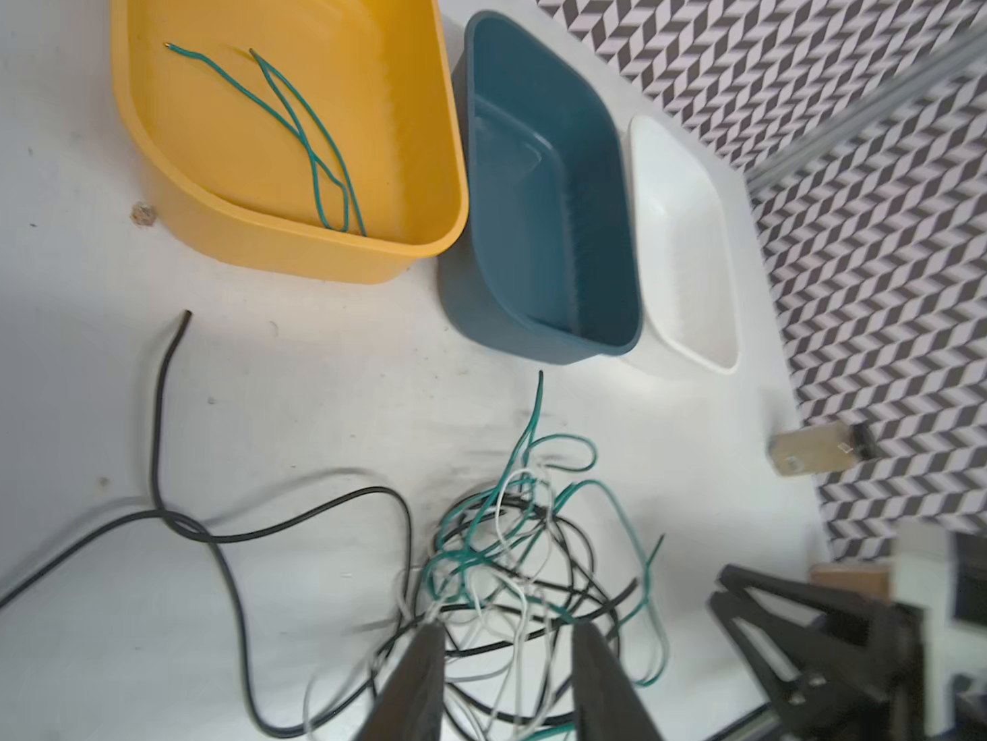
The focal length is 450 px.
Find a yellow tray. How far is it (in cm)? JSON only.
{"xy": [338, 11], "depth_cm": 34.2}
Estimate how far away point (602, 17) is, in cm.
56.5
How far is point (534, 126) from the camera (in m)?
0.44
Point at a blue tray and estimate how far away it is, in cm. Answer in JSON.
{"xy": [540, 267], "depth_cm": 41.1}
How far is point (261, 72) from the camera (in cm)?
29.3
